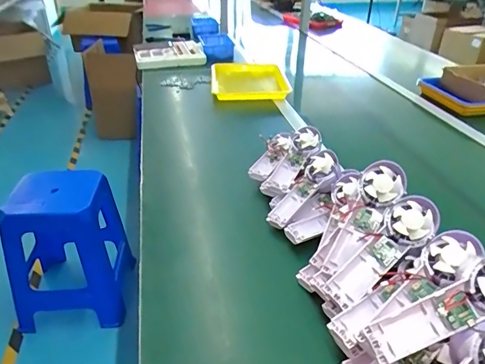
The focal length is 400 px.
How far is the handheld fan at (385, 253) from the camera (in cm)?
52.5
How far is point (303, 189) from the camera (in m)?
0.695
